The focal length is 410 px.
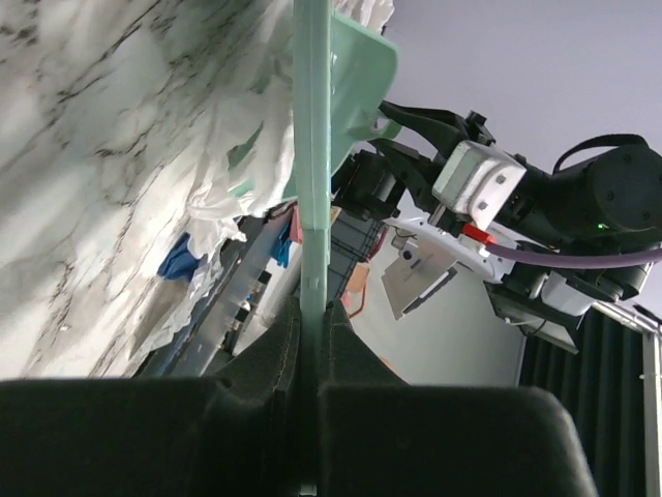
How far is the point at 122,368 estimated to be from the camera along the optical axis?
27.8 centimetres

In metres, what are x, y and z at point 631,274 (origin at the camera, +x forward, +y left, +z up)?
(0.332, -0.247, -0.018)

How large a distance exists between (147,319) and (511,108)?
70.0cm

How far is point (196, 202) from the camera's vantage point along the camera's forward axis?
0.784ft

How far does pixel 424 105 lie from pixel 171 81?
719 mm

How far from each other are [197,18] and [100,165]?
2.35 inches

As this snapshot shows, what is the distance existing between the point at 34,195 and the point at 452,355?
303.0cm

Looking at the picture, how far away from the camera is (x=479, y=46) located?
2.163ft

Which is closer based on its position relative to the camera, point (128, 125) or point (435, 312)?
point (128, 125)

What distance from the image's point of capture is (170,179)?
0.19 m

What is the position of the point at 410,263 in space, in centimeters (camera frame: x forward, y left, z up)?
(104.5, -19.7, -2.6)

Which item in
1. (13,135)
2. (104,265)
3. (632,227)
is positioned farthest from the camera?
(632,227)

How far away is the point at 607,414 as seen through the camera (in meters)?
2.54

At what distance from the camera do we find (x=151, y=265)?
8.93 inches

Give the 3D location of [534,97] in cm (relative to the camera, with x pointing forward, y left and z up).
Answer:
(69.0, -34.5, 26.7)

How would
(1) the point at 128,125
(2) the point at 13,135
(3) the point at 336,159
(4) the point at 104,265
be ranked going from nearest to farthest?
(2) the point at 13,135
(1) the point at 128,125
(4) the point at 104,265
(3) the point at 336,159

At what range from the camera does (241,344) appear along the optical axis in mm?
1147

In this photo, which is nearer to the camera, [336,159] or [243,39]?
[243,39]

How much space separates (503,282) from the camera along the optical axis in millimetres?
583

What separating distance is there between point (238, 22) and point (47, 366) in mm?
164

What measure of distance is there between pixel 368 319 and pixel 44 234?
9.000ft

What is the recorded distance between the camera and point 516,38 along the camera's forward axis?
0.63 metres
